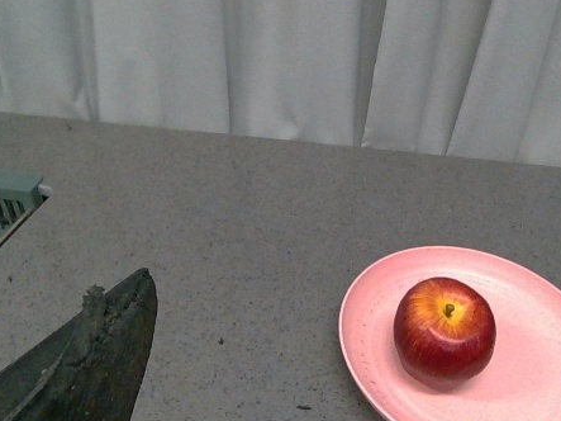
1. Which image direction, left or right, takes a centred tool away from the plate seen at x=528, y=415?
left
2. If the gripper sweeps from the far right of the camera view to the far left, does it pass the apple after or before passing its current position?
before
